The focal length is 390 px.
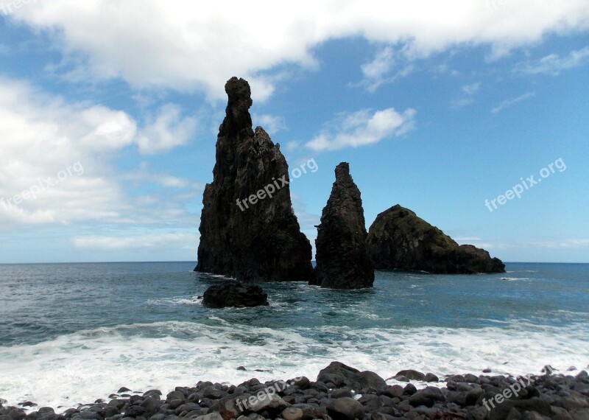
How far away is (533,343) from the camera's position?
17.9 meters

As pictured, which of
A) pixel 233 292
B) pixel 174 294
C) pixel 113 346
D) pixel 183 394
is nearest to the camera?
pixel 183 394

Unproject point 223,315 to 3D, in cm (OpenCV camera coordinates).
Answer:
(-475, 707, 2608)

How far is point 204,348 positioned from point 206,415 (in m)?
8.62

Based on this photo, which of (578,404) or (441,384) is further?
(441,384)

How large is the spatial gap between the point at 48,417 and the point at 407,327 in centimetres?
1738

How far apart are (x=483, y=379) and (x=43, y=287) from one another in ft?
194

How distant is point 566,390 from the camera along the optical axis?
1113cm

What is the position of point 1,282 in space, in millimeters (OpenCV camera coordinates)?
(-51757, 12793, 68750)

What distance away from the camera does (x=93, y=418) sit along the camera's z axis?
30.1ft

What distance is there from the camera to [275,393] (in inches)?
408

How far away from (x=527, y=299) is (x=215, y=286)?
29361mm

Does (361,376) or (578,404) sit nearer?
(578,404)

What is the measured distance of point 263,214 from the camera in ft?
203

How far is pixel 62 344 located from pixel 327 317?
14.6 meters

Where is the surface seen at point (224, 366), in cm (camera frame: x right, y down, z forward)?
(-248, 552, 1374)

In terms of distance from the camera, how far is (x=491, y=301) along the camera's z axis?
35.1 m

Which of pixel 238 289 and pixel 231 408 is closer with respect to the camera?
pixel 231 408

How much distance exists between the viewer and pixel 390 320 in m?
23.8

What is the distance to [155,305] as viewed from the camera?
3177 cm

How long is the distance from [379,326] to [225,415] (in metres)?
14.8

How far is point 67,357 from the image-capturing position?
15.1 m

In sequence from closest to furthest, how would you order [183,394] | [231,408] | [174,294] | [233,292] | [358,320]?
[231,408], [183,394], [358,320], [233,292], [174,294]
